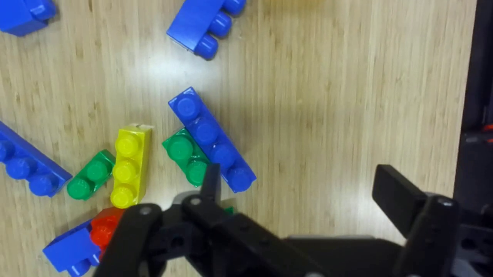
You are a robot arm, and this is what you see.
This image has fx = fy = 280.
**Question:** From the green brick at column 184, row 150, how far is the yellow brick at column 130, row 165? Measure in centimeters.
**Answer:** Straight line: 8.1 cm.

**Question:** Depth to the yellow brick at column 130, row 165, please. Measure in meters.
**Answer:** It's 0.325 m away.

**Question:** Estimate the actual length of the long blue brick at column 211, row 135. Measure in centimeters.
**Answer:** Around 12.0 cm, longest side.

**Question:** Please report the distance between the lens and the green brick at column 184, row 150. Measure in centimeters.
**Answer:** The depth is 28.8 cm.

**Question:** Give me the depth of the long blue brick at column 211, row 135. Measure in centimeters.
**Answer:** I'd say 28.6 cm.

